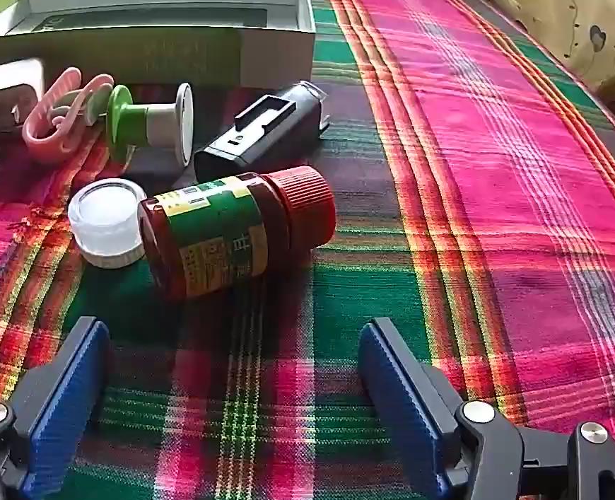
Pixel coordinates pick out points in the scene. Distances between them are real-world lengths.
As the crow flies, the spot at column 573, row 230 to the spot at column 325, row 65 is 16.9 cm.
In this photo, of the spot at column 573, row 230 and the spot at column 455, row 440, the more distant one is the spot at column 573, row 230.
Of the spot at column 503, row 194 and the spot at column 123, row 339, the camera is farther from the spot at column 503, row 194.
